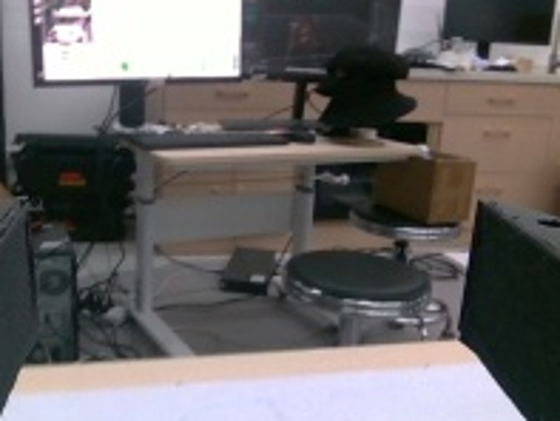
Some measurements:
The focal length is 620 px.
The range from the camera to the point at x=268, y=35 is 1.94 m.
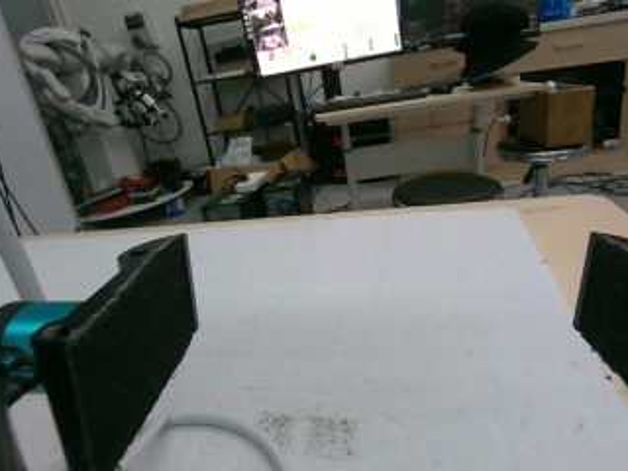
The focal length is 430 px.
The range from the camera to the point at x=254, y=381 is 0.25 m.
